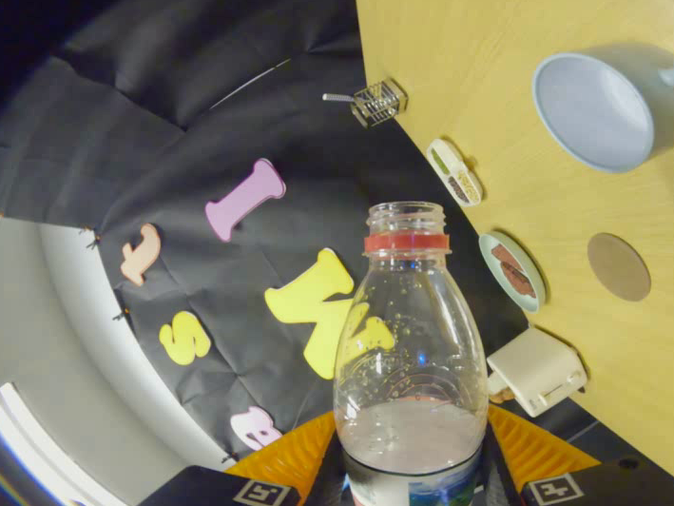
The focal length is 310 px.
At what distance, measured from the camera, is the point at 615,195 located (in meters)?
0.198

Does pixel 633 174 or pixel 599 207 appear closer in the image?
pixel 633 174

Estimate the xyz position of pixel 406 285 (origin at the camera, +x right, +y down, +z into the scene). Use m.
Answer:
(0.022, 0.012, 0.099)

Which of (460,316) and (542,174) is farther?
(542,174)

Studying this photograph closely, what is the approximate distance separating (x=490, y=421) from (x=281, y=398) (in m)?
1.004

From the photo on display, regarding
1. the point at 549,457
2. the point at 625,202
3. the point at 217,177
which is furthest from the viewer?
the point at 217,177

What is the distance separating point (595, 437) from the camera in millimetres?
561

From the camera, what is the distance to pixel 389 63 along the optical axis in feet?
1.646

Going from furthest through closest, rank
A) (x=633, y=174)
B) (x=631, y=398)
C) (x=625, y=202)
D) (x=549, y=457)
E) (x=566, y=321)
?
(x=566, y=321)
(x=631, y=398)
(x=625, y=202)
(x=633, y=174)
(x=549, y=457)

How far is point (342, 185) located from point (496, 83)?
596 millimetres

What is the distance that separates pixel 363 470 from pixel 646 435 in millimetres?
655

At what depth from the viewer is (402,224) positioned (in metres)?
0.102

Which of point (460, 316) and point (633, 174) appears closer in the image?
point (460, 316)

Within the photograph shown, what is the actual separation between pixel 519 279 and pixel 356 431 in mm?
554

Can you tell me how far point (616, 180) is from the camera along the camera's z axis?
18.6 centimetres

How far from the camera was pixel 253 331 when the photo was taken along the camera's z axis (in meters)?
0.954

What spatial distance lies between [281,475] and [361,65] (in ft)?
3.514

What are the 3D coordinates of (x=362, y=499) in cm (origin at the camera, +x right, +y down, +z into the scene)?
(0.3, 11.5, 8.9)

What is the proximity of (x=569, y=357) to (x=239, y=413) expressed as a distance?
1114mm

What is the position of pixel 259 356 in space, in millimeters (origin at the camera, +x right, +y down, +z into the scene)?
(-267, 373, 954)

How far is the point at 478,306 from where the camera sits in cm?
73.5

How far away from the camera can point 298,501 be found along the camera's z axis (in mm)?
61

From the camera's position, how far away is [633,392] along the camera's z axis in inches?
11.69
